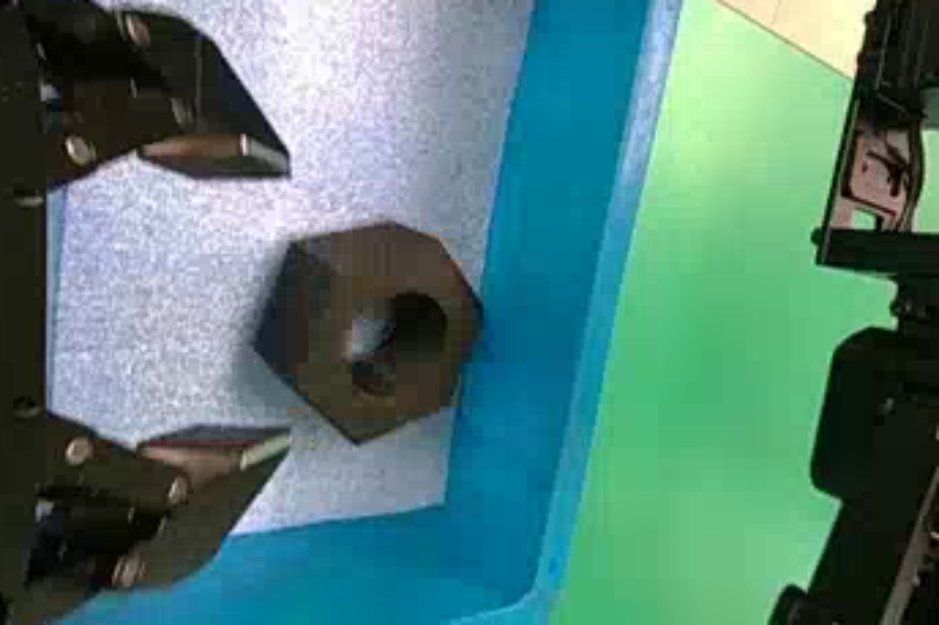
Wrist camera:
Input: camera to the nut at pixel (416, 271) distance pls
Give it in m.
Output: 0.282
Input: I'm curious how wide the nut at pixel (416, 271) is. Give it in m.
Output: 0.111
